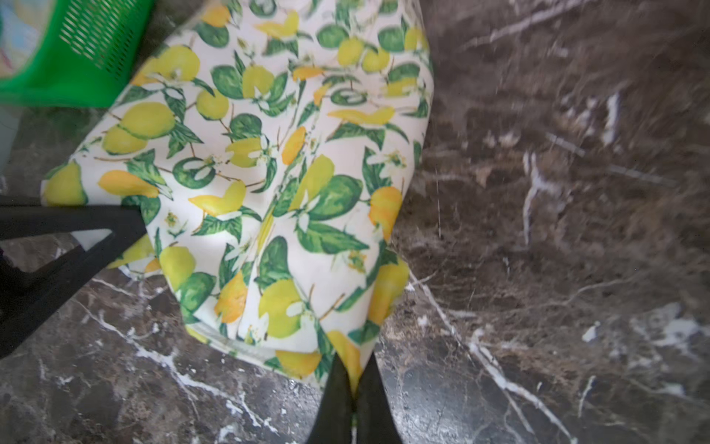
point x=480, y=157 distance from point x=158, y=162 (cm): 23
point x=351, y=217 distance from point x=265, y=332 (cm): 6
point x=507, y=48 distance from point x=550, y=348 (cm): 24
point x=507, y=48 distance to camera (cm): 23
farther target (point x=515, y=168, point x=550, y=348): point x=515, y=168
